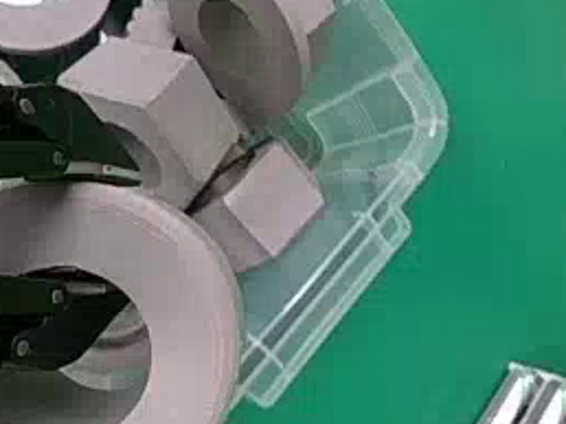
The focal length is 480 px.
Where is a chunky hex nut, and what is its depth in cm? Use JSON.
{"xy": [143, 86], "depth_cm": 22.9}
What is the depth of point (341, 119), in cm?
35.7
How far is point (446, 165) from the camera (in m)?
0.483
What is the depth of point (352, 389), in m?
0.424
